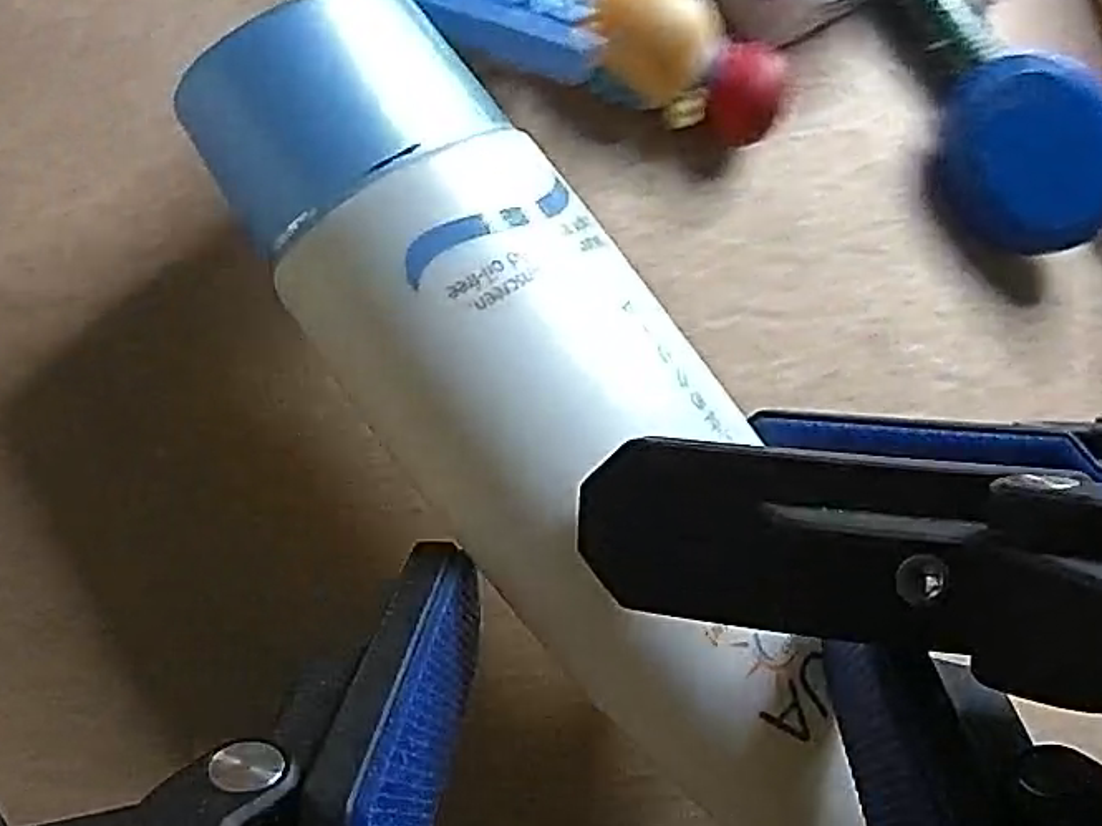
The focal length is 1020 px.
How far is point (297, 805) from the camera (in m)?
0.075
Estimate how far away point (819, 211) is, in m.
0.213
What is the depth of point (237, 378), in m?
0.144
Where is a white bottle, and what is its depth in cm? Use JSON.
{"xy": [483, 320], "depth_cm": 12.0}
